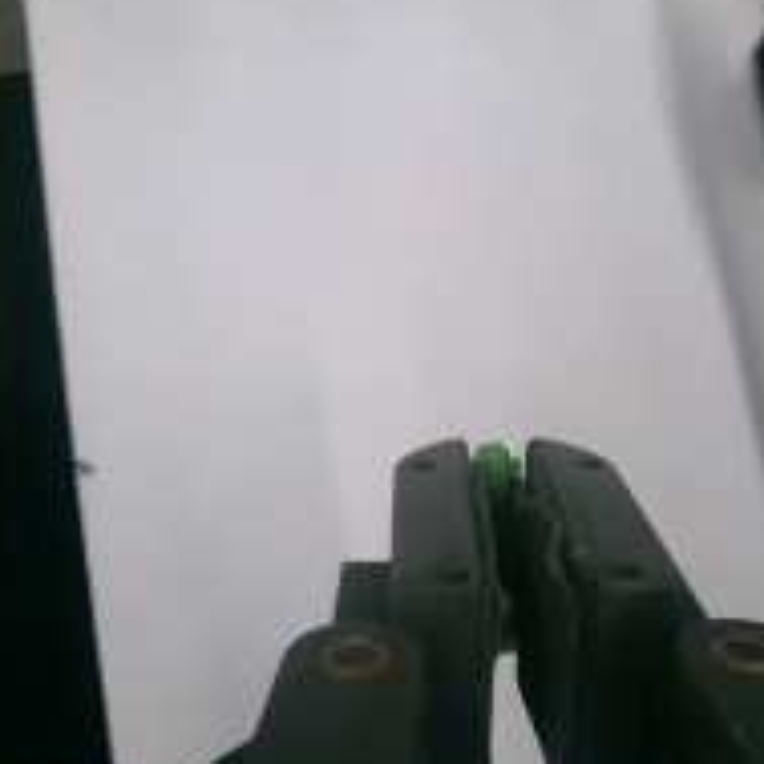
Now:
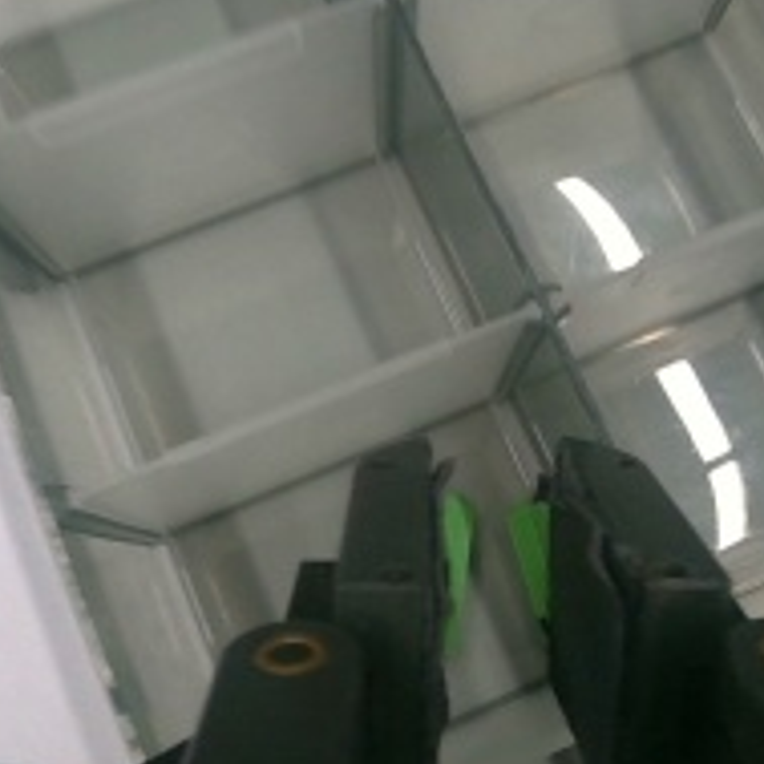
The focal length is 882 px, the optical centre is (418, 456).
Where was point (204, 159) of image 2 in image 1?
out of view
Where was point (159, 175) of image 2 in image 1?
out of view
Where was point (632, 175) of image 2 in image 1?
out of view
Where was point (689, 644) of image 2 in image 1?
on the gripper
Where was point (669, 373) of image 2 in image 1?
out of view
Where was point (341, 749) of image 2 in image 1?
on the gripper
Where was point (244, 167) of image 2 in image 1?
out of view
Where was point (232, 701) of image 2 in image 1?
on the gripper
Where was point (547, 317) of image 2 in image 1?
out of view
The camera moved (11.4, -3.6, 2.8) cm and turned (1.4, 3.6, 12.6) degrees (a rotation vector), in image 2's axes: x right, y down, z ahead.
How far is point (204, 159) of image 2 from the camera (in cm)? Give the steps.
In image 1: out of view, so can't triangulate
Depth by eye ≈ 13.5 cm
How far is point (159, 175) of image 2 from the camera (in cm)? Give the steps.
In image 1: out of view, so can't triangulate
Depth by eye ≈ 13.4 cm
